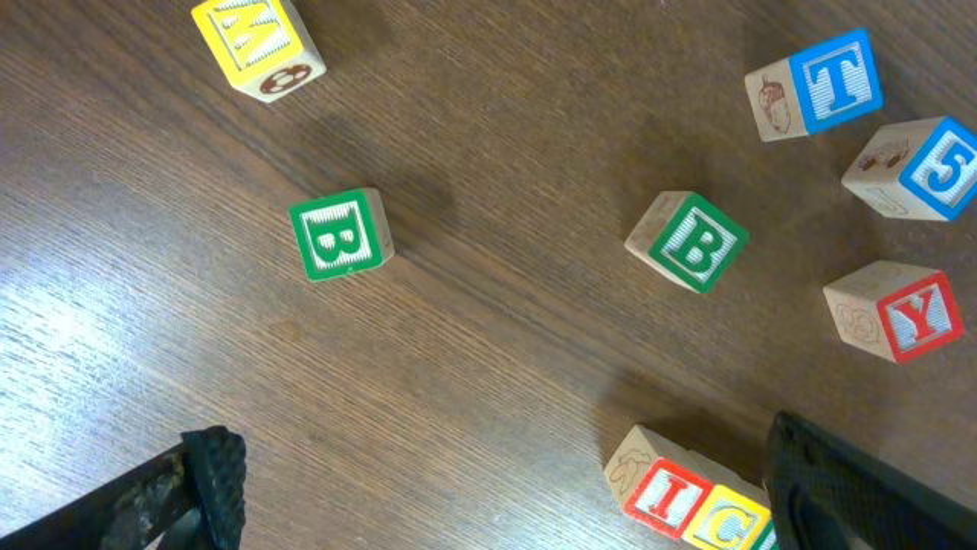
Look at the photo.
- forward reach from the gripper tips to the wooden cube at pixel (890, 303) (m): 0.104
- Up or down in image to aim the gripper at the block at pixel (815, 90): up
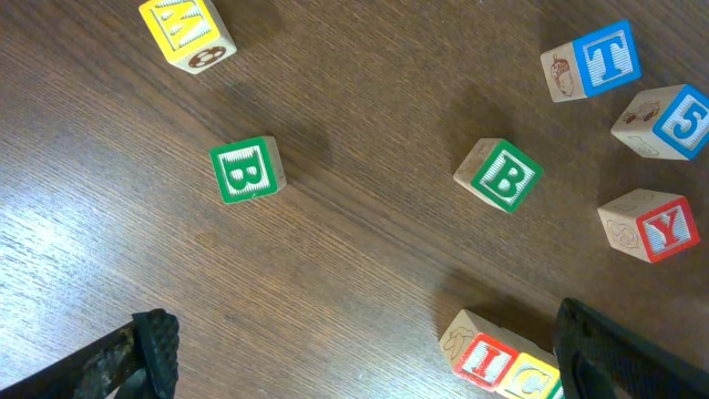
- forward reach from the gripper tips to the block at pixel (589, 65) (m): 0.126
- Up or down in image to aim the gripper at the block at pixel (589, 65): up
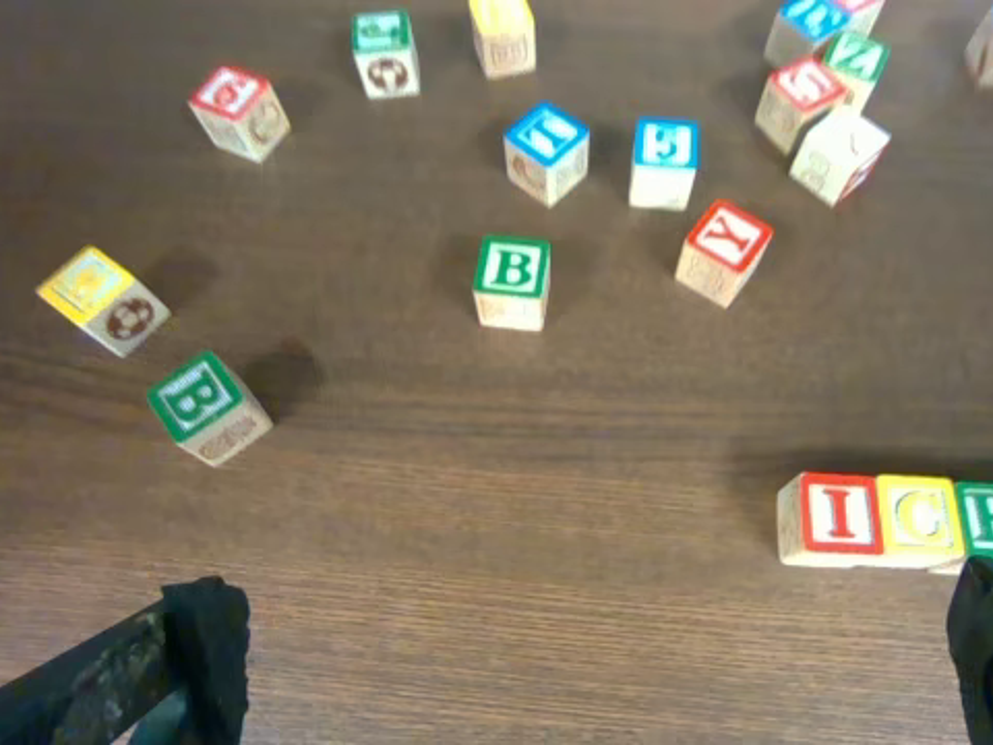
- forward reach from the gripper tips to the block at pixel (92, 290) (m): 0.203
